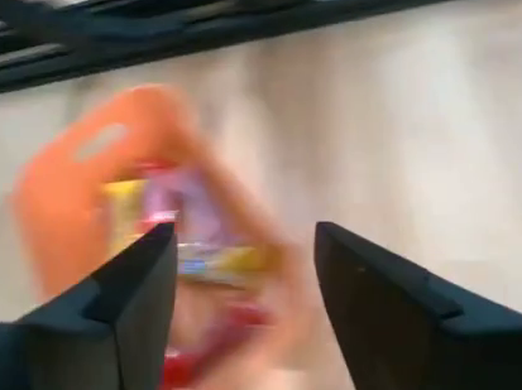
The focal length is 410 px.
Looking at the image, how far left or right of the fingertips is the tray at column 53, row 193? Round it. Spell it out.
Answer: ten centimetres to the left
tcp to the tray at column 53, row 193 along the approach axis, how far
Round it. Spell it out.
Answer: twelve centimetres
